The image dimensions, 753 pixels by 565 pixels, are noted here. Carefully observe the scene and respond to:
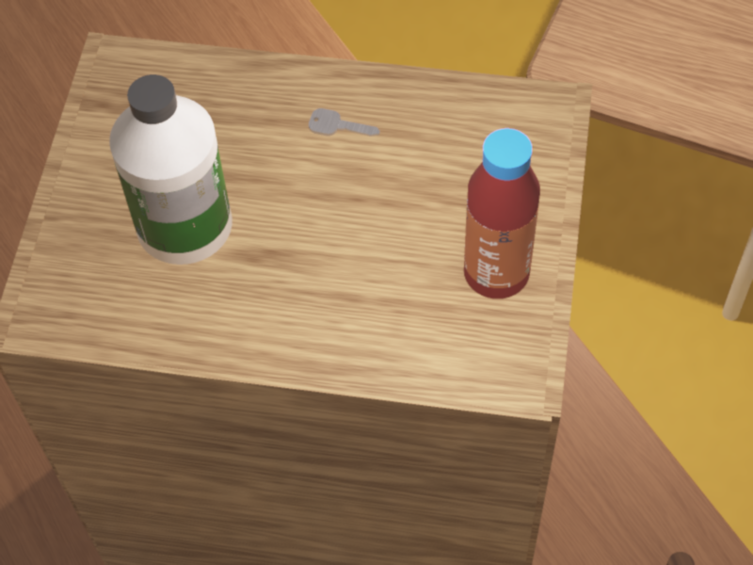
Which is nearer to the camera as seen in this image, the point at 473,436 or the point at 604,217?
the point at 473,436

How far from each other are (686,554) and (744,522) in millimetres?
919

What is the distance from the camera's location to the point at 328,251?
3.373 feet

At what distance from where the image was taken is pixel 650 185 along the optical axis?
2.646m

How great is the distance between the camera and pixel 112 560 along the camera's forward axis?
53.01 inches

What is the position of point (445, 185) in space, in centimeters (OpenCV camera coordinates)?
(5.0, -7.0, 105.5)

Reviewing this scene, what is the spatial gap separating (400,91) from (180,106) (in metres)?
0.223

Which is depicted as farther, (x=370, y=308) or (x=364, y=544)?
(x=364, y=544)

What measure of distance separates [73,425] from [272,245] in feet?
0.686

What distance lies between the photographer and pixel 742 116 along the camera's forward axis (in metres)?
2.150

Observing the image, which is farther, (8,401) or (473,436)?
(8,401)

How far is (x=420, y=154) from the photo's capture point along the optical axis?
1.069 meters

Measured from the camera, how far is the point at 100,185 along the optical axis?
1063 millimetres

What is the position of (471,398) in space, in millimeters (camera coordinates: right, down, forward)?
(63, 78, 966)

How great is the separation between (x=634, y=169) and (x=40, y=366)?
182.6 centimetres

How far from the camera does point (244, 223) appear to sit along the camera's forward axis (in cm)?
104.2

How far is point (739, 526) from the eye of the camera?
7.563ft

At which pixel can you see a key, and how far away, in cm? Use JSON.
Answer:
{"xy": [335, 123], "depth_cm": 108.2}
